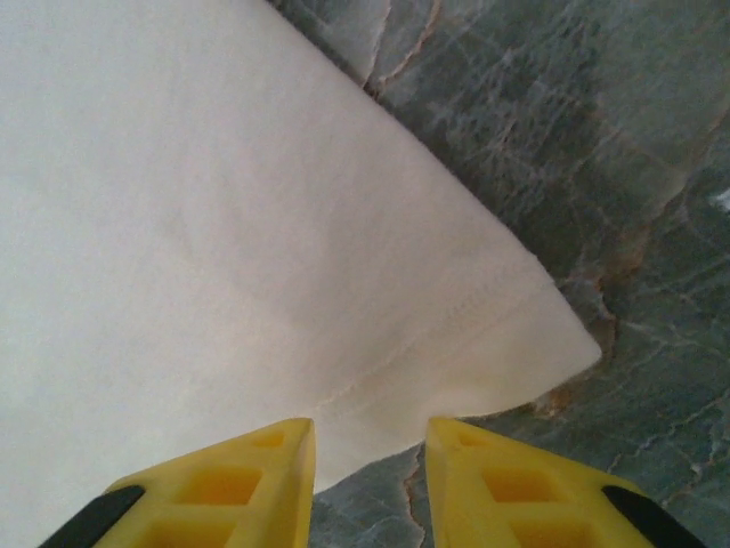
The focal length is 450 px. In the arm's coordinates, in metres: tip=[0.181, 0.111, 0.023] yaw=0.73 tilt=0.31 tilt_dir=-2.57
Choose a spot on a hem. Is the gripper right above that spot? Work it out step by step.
Hem: at (445, 371)
Going straight down, the gripper lands at: (386, 403)
Error right in the picture: about 0.013 m
Error up in the picture: about 0.011 m
Picture right, in the arm's axes = (cos(yaw), sin(yaw)) = (cos(0.73), sin(0.73)) = (0.745, 0.667)
Picture up, in the arm's axes = (-sin(yaw), cos(yaw)) = (-0.667, 0.745)
Move = error right * picture right + error up * picture up = 0.013 * (0.745, 0.667) + 0.011 * (-0.667, 0.745) = (0.002, 0.017) m
Goal = tip + move = (0.181, 0.111) + (0.002, 0.017) = (0.183, 0.128) m
Distance to move = sqrt(0.002^2 + 0.017^2) = 0.017 m
Lined up (within 0.02 m)? 0.017 < 0.02, so yes
